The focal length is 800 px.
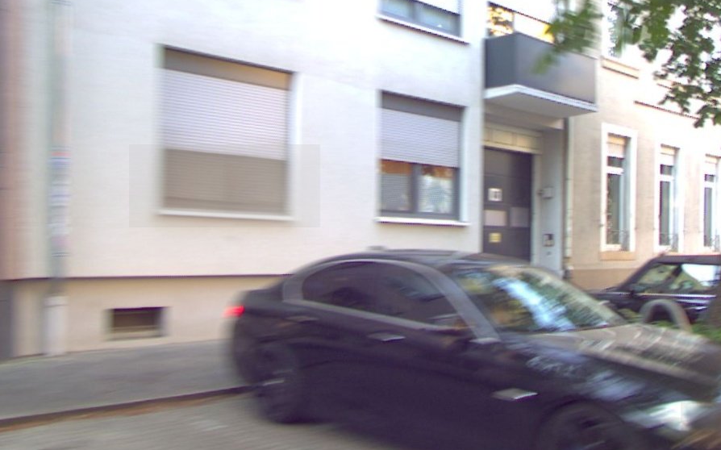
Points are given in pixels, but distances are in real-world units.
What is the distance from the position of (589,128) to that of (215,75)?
9046 mm

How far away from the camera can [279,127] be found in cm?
1101

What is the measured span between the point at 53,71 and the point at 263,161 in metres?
3.20

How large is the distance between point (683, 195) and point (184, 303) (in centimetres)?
1384

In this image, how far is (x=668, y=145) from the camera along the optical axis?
754 inches

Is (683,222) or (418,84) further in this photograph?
(683,222)

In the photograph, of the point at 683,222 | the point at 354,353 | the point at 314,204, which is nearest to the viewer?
the point at 354,353

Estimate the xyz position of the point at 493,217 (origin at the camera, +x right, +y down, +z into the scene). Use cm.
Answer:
(255, -13, 1529)

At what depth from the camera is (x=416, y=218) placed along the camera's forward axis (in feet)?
41.5

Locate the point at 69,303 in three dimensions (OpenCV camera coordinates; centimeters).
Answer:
(-327, 86, 903)

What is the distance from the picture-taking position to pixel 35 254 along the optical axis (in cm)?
860

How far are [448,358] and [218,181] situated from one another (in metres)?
5.78

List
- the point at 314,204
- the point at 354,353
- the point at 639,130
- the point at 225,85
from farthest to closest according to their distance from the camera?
the point at 639,130, the point at 314,204, the point at 225,85, the point at 354,353

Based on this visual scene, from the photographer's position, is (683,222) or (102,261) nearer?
(102,261)

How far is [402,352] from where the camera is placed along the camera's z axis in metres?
5.53

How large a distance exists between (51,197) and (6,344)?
1578mm

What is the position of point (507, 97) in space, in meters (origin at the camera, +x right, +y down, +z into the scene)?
(2.63, -2.17, 14.31)

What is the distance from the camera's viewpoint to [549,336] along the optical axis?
479 centimetres

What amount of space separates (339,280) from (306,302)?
410 millimetres

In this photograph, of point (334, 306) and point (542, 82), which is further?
point (542, 82)

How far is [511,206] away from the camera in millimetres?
15685

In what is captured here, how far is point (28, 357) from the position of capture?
8.49m

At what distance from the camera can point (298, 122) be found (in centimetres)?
1111
